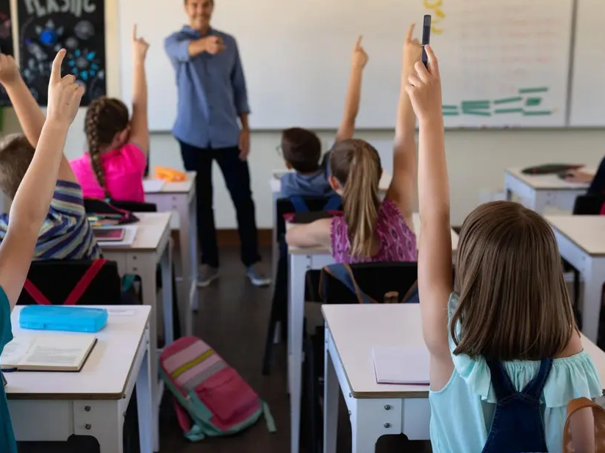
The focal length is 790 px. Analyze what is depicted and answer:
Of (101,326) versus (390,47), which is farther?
(390,47)

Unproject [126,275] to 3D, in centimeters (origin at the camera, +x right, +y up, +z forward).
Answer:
(-64, -18, 284)

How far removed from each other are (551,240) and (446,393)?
347 mm

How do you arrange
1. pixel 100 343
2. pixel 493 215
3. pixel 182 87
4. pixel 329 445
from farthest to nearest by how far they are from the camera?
pixel 182 87
pixel 329 445
pixel 100 343
pixel 493 215

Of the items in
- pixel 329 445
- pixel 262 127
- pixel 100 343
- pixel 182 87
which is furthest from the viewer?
pixel 262 127

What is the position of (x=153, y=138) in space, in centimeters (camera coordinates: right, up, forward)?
(-107, 63, 559)

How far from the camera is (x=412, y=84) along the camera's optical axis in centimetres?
164

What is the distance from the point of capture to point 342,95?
5.58 meters

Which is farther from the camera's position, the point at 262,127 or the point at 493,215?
the point at 262,127

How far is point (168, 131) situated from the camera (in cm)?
554

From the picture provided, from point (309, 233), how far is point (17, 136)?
1008 mm

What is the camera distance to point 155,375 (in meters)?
2.86

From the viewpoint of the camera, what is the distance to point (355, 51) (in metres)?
3.48

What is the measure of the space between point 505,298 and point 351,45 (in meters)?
4.31

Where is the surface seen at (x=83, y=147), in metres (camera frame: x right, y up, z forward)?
(-1.58, 0.57, 5.59)

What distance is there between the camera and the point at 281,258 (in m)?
3.40

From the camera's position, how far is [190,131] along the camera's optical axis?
4.71 metres

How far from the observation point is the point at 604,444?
1.23m

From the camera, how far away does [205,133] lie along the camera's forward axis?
4.69 metres

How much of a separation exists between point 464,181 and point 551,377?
175 inches

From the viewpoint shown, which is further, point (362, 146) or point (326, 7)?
point (326, 7)

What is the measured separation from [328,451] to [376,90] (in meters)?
3.76

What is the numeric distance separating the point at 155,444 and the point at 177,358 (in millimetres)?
370
